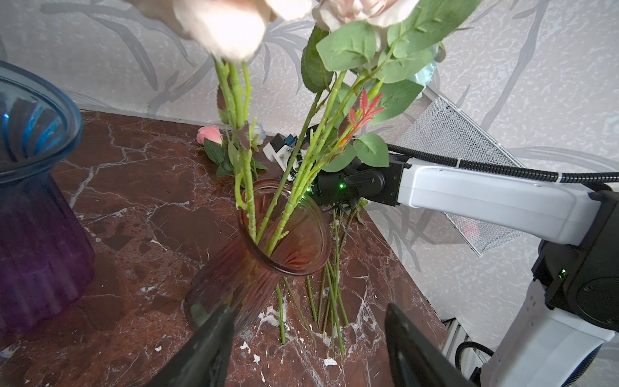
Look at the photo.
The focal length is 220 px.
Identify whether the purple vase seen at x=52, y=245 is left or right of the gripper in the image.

left

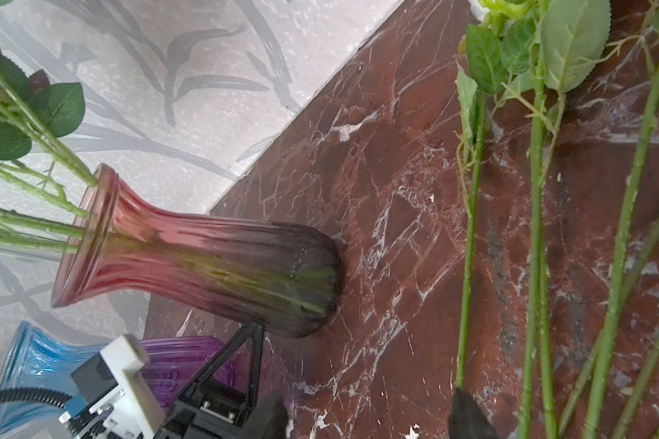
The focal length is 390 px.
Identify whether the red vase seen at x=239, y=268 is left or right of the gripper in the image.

left

